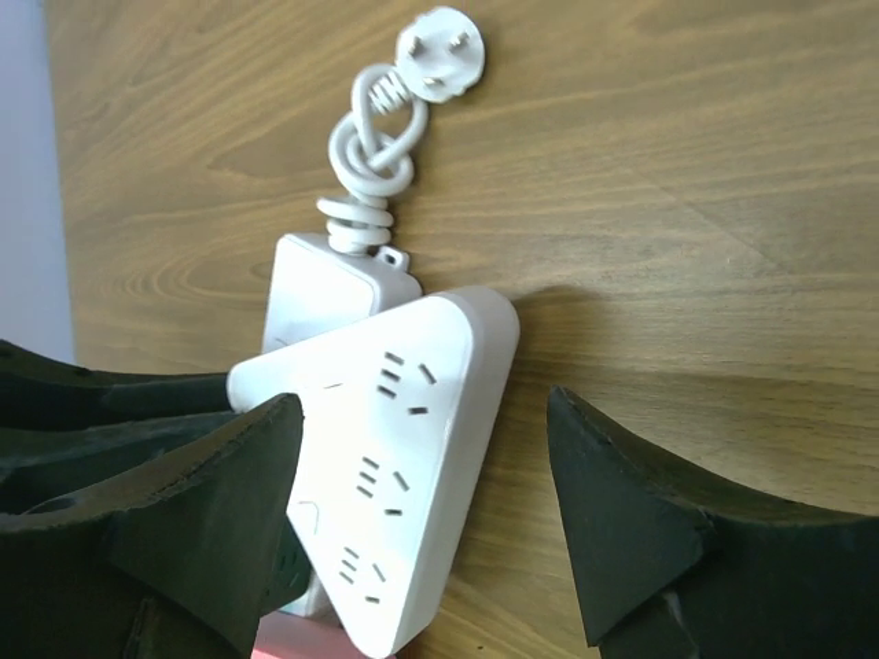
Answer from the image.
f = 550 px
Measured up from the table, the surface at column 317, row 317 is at 3.1 cm.
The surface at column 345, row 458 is 5.9 cm above the table.
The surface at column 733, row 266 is 0.0 cm above the table.
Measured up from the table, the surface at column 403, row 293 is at 1.6 cm.
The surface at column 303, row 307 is 3.1 cm above the table.
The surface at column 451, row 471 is 4.7 cm above the table.
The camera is 17.7 cm above the table.
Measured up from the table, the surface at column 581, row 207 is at 0.0 cm.
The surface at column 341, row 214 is 2.7 cm above the table.
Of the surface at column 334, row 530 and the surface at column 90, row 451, the surface at column 334, row 530 is lower.
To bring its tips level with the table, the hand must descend 7.2 cm.
